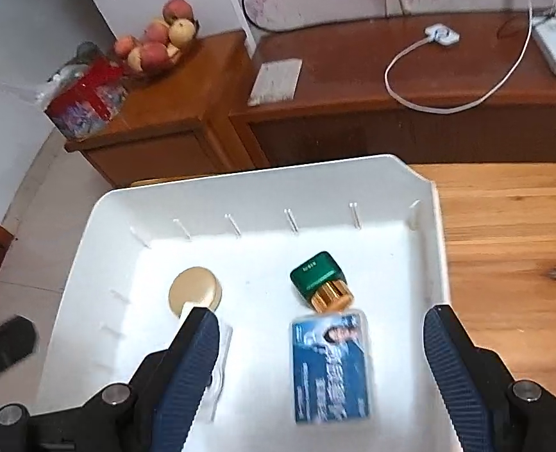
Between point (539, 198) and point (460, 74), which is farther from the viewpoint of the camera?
point (460, 74)

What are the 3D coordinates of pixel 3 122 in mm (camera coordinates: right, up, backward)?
(-1474, 522, -1677)

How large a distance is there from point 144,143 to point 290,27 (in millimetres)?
601

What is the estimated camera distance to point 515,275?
285mm

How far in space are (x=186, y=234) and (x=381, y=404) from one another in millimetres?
253

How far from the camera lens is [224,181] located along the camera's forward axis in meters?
0.333

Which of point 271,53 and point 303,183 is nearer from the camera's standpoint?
point 303,183

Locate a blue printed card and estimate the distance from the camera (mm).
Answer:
[328,367], 266 mm

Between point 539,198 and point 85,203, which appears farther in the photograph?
point 85,203

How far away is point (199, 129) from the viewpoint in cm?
90.0

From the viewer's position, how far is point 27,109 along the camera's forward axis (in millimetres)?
1815

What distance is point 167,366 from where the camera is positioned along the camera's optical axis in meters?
0.088

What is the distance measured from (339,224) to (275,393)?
0.528ft

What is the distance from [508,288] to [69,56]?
2538mm

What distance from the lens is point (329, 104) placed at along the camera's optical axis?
911 mm

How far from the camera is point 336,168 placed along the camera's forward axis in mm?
301

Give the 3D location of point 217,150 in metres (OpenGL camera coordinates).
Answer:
(-0.152, 0.185, -0.959)

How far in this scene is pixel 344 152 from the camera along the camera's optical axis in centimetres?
106.0
